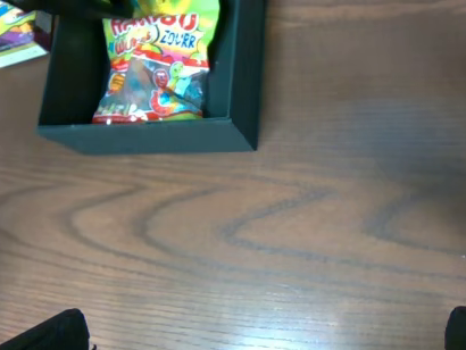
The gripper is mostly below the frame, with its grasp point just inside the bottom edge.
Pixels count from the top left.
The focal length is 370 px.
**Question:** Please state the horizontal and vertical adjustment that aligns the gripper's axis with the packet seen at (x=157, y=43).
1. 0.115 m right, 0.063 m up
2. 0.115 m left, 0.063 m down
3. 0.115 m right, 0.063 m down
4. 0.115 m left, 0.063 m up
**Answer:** 4.

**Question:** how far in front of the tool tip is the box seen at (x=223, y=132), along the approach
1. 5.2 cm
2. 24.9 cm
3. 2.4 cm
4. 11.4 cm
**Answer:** 2.

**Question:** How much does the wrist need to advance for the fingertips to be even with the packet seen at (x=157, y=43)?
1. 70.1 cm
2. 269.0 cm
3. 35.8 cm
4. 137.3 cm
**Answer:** 3.

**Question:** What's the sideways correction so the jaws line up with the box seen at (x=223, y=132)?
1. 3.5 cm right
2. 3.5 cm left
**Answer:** 2.

